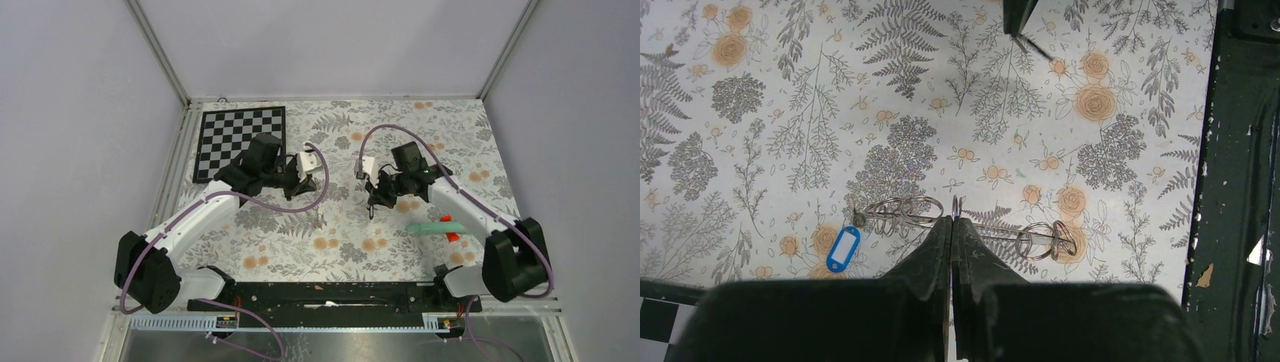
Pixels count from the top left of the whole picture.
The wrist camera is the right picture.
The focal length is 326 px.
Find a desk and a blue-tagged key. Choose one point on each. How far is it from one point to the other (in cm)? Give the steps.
Desk: at (753, 91), depth ≈ 35.9 cm
Blue-tagged key: at (843, 249), depth ≈ 32.3 cm
Difference across the image ≈ 20.4 cm
Depth difference = 35.9 − 32.3 = 3.6 cm
Total distance = √(difference across the image² + depth difference²) = √(20.4² + 3.6²) = 20.7 cm
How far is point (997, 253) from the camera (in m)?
0.316
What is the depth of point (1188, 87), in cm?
32.9
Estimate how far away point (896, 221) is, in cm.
32.7
